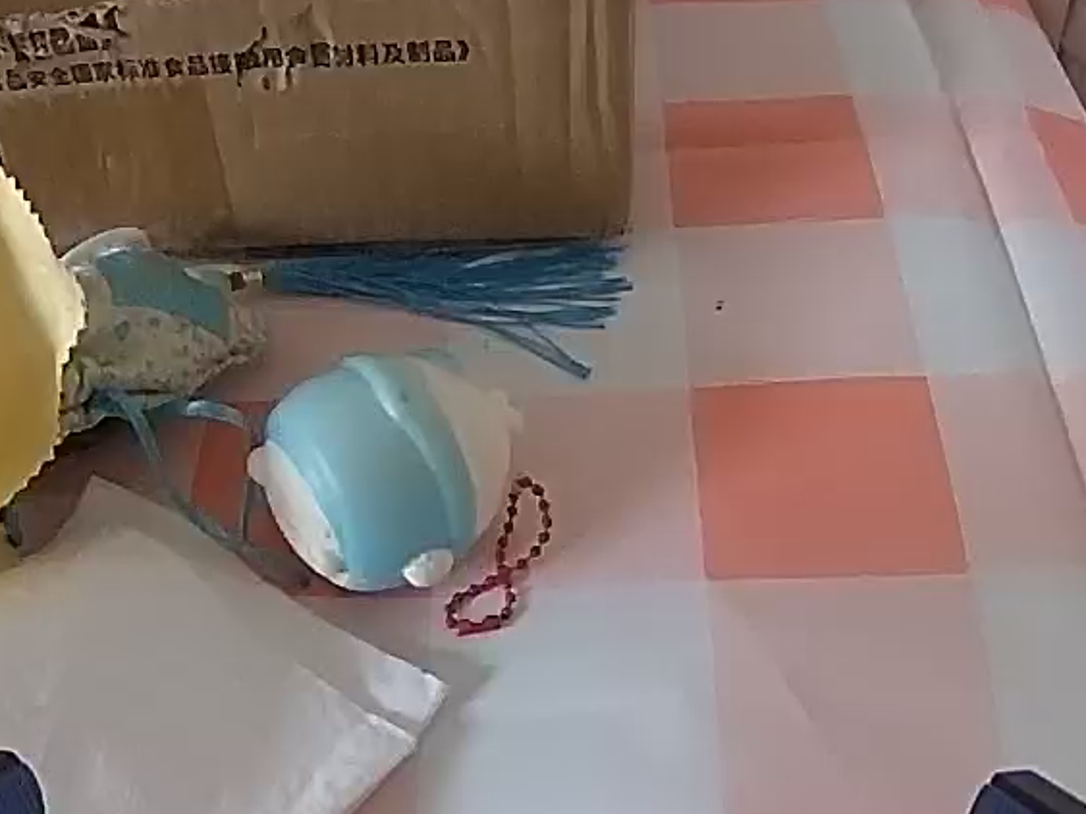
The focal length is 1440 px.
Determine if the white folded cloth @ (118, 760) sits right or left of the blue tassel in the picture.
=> Left.
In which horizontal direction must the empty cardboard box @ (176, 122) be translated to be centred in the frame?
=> Right.
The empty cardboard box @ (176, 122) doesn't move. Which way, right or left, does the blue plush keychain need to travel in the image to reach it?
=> Left.
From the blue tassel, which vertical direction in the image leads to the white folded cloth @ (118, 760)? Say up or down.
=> Down.
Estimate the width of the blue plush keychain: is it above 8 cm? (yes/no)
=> No.
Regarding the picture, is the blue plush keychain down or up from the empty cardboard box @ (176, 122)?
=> Down.
